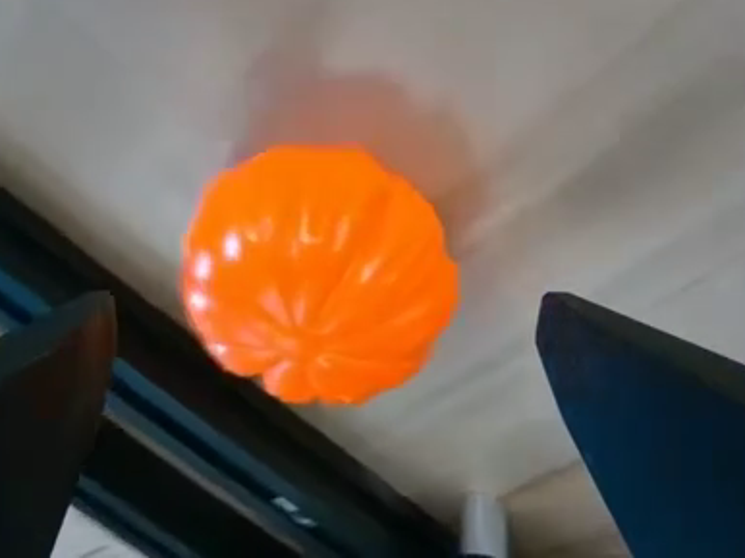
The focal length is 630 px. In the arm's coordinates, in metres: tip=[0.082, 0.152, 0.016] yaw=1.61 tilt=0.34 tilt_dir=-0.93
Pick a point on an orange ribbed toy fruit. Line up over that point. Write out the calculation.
Orange ribbed toy fruit: pixel (319, 298)
Going straight down, the gripper lands at: (342, 325)
Gap right in the picture ~ -0.004 m
Gap up in the picture ~ 0.010 m
Picture right, in the arm's axes = (cos(yaw), sin(yaw)) = (cos(1.61), sin(1.61)) = (-0.039, 0.999)
Picture up, in the arm's axes = (-sin(yaw), cos(yaw)) = (-0.999, -0.039)
Move = gap right * picture right + gap up * picture up = -0.004 * (-0.039, 0.999) + 0.010 * (-0.999, -0.039) = (-0.010, -0.004) m
Target = tip + move = (0.082, 0.152) + (-0.010, -0.004) = (0.072, 0.148) m
Length of the move = sqrt((-0.010)**2 + (-0.004)**2) = 0.011 m
Lined up before the move (within 0.02 m)? 0.011 < 0.02, so yes
